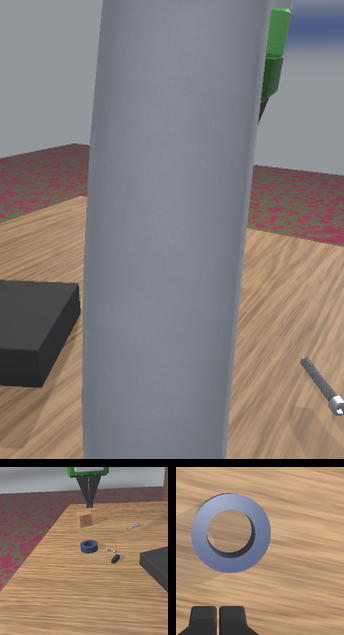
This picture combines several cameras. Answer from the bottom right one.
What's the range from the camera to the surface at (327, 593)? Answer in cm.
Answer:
25.3 centimetres.
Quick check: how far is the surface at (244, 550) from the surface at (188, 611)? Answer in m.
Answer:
0.064 metres.
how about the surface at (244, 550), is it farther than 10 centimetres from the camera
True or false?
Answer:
True.
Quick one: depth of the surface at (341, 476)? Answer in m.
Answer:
0.237 metres.
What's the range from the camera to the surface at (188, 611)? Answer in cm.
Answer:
23.8 centimetres.
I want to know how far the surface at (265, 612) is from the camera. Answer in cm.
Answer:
24.8 centimetres.
